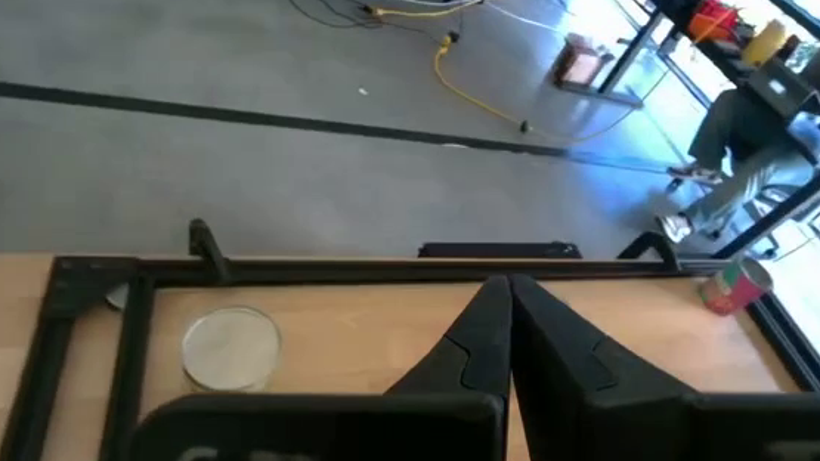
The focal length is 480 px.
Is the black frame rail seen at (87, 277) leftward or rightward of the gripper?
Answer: left
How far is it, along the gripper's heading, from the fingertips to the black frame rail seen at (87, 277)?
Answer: 266 mm
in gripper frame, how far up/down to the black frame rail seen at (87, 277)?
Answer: down by 135 mm
